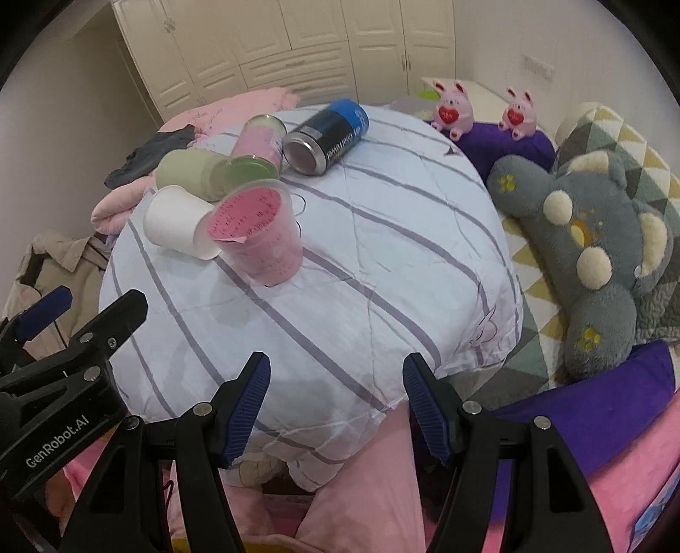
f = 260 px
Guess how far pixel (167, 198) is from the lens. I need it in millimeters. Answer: 215 mm from the camera.
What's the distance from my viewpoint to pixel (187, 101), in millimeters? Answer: Approximately 1371 mm.
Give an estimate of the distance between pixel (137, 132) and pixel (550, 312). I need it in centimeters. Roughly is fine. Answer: Looks like 395 cm.
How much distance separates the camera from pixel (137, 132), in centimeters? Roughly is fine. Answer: The camera is 211 cm from pixel (137, 132).
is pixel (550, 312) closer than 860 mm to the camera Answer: Yes.
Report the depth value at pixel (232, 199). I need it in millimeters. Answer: Pixel (232, 199) sits about 184 mm away.
